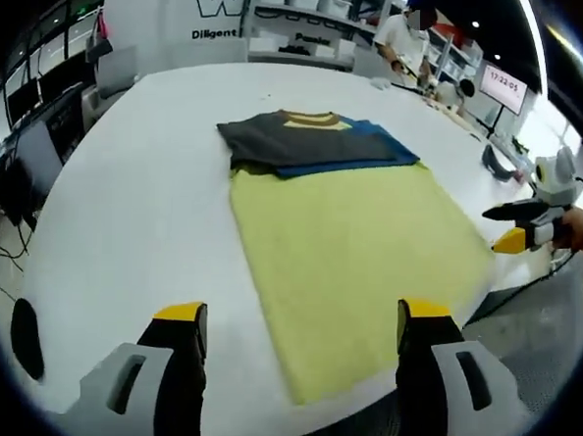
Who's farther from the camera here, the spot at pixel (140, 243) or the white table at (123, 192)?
The white table at (123, 192) lies farther out.

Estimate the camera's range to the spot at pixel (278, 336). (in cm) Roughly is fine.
Somewhere near 14 cm.

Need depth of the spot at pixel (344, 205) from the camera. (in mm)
Its depth is about 242 mm.

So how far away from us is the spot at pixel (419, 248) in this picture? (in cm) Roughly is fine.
Looks like 22 cm.

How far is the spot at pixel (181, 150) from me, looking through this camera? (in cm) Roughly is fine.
I'd say 27 cm.

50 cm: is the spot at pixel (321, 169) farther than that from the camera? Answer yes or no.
no

